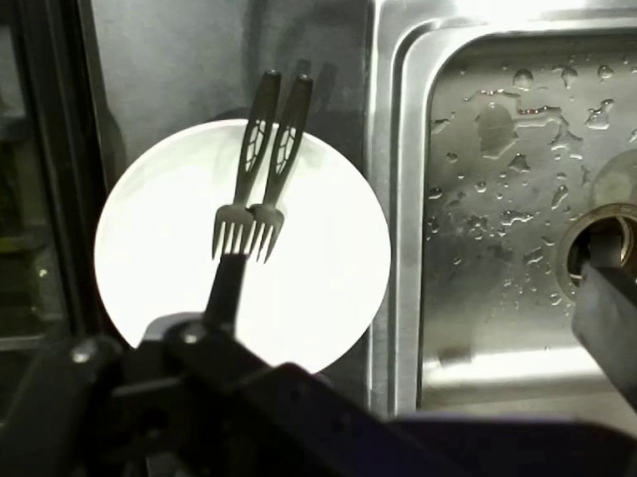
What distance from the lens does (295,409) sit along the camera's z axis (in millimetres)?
88

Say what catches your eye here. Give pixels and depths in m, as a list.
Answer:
- white bowl [313,285]: 0.410 m
- sink [496,317]: 0.625 m

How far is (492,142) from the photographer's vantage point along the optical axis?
1.830ft

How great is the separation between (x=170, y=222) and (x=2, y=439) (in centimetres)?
31.1

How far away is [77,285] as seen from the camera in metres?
0.360

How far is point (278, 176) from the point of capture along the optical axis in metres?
0.360

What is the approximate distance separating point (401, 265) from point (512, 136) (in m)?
0.197

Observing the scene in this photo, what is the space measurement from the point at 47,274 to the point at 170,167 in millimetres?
90

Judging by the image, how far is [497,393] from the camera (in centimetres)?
65.4

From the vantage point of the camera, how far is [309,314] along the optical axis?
1.327ft

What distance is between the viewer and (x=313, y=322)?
399 millimetres

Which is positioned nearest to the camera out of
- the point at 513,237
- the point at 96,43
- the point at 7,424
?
the point at 7,424

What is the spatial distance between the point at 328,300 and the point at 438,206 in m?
0.215

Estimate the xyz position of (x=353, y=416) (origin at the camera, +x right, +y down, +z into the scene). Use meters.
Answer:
(0.005, 0.025, 0.087)

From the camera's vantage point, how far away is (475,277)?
0.605 metres

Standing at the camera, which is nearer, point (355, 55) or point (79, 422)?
point (79, 422)

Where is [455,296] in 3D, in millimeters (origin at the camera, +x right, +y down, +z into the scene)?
(135, 57, 610)
